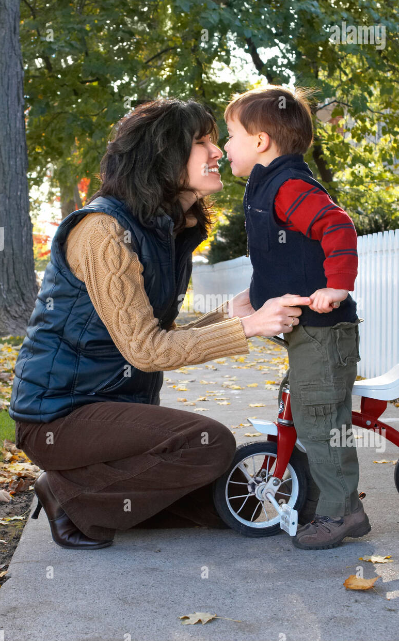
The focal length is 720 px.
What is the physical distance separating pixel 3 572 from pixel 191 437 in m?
0.93

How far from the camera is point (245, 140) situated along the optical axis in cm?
299

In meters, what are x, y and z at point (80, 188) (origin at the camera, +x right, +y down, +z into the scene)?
(-5.29, -5.84, 31.88)

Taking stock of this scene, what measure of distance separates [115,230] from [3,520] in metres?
1.61

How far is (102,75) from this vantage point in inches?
485

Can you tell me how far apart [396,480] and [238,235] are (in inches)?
791

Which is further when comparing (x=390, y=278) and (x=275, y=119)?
(x=390, y=278)

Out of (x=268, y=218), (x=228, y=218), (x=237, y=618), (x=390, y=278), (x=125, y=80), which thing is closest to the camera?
(x=237, y=618)

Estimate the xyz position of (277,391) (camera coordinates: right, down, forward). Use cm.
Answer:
(77, 70, 706)

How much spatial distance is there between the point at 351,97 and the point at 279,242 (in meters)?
11.5

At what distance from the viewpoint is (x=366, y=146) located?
15506 millimetres

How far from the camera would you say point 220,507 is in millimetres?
3168

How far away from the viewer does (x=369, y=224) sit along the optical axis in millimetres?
14237

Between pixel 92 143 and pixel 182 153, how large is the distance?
35.6 feet

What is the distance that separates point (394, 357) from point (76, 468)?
180 inches

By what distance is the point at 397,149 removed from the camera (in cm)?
1507

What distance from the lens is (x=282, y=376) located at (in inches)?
313

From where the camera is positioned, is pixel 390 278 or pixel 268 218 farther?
pixel 390 278

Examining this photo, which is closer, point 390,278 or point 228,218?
point 390,278

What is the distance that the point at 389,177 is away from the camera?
54.6 feet

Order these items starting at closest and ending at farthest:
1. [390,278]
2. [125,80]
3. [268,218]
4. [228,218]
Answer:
1. [268,218]
2. [390,278]
3. [125,80]
4. [228,218]

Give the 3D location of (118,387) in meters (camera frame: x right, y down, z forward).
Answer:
(-0.35, 0.29, 3.12)

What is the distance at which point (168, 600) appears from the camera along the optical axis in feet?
8.30
